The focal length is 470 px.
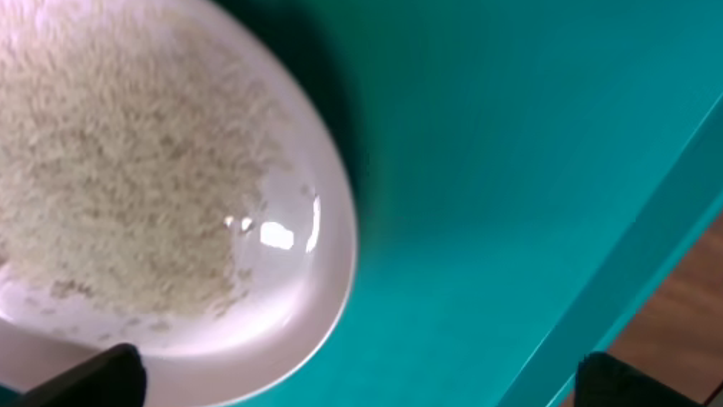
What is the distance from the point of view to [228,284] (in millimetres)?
186

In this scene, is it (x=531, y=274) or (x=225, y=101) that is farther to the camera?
(x=531, y=274)

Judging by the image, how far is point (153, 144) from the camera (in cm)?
15.4

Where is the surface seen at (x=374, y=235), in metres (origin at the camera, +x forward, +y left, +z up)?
(0.183, -0.005, -0.013)

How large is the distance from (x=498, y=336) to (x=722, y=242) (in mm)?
99

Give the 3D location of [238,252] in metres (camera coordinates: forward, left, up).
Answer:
(0.178, 0.047, -0.019)

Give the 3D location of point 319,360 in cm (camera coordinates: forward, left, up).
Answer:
(21.7, 1.9, -7.3)

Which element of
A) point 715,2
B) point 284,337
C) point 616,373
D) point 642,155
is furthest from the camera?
point 284,337

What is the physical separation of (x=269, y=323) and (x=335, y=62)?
0.361 feet

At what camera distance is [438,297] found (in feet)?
0.652

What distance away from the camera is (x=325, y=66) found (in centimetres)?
15.2

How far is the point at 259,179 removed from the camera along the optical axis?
164mm

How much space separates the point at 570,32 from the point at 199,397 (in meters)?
0.202

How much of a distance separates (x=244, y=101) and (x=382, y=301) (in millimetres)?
101

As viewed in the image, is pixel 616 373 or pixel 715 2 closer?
pixel 616 373

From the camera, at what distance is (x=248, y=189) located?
165mm

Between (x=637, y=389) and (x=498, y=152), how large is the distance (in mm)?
104

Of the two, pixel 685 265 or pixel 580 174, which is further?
pixel 685 265

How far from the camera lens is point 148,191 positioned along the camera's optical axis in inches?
6.24

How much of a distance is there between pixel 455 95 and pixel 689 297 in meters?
0.145

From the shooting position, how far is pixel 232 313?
195 millimetres

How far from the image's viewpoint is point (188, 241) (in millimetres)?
171

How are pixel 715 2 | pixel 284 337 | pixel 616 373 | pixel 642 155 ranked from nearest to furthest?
pixel 616 373, pixel 715 2, pixel 642 155, pixel 284 337
